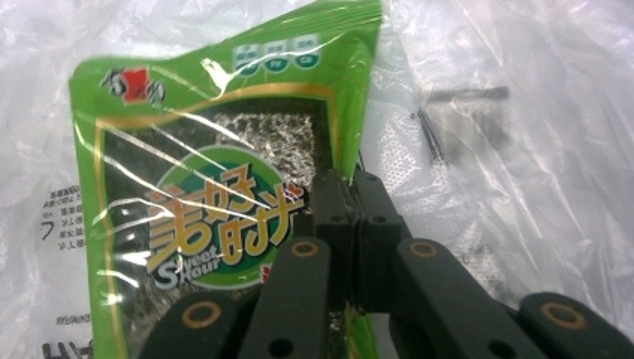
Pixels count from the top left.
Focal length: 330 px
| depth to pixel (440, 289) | 6 cm |
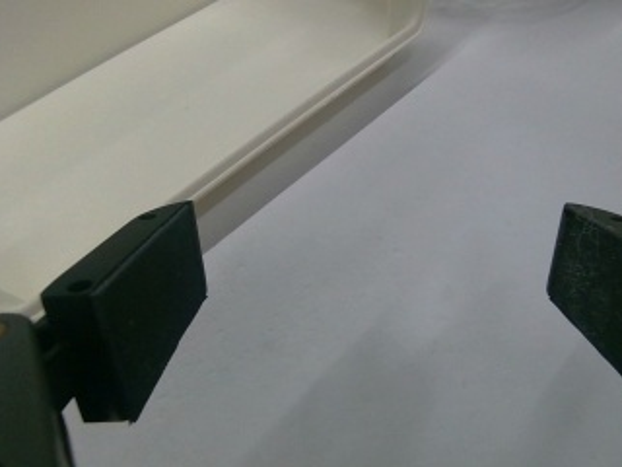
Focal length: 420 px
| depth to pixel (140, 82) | 28 cm |
